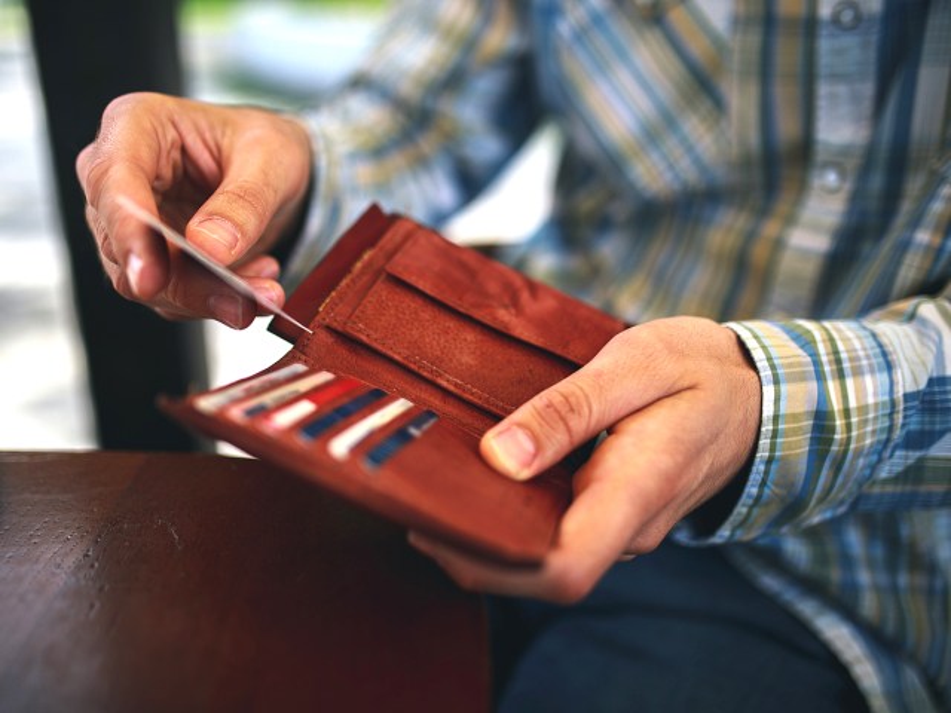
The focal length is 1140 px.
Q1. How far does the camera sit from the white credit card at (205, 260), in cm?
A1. 33.3 cm

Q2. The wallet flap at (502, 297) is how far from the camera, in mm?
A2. 406 mm

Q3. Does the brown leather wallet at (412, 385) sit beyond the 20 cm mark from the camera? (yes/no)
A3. Yes

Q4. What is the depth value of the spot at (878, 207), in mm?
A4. 477 mm

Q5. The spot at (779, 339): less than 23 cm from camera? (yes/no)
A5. No

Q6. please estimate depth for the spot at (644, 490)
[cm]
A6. 33.7 cm

